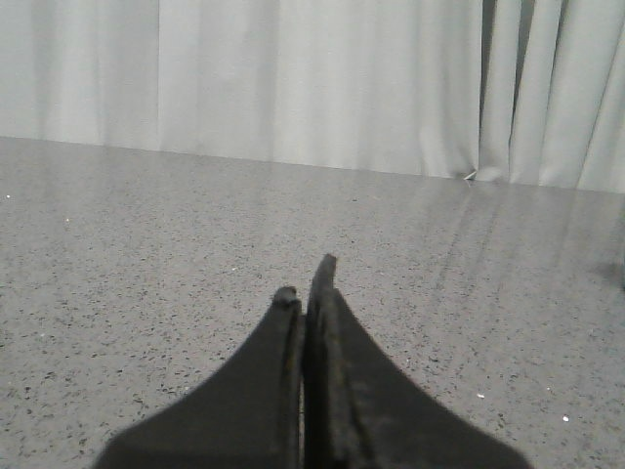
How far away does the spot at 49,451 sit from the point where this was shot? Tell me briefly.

Measured from the camera, the spot at 49,451 is 0.206 m away.

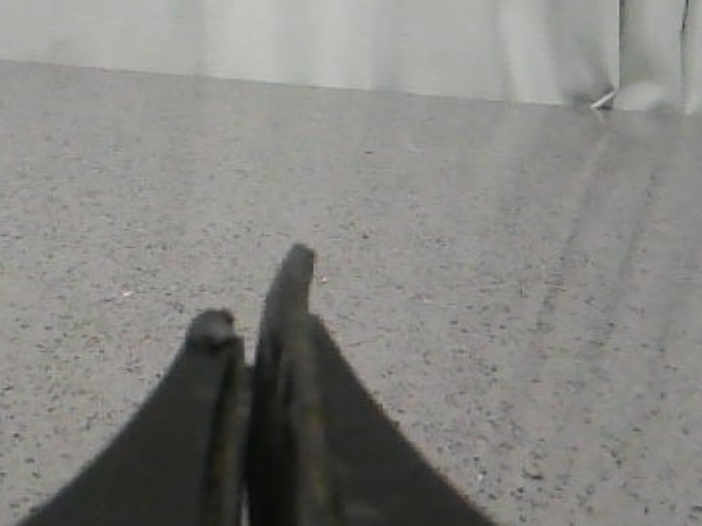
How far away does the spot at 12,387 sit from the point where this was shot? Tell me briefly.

Measured from the camera, the spot at 12,387 is 0.318 m away.

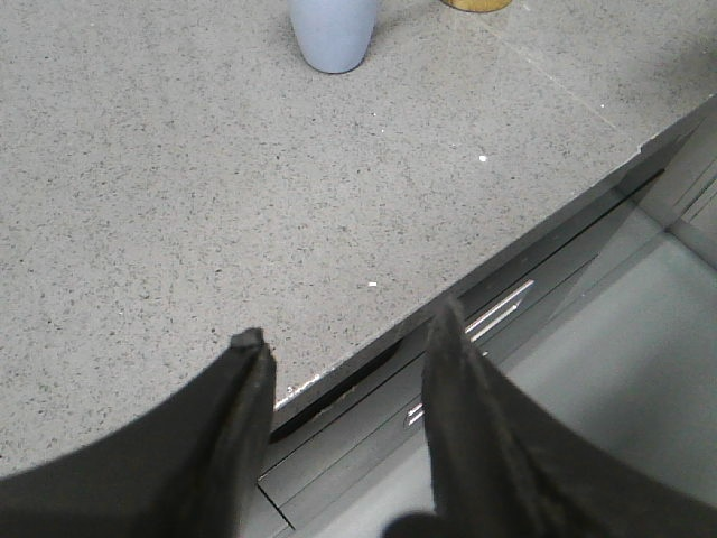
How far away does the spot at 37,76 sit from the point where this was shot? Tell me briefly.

Measured from the camera, the spot at 37,76 is 0.456 m away.

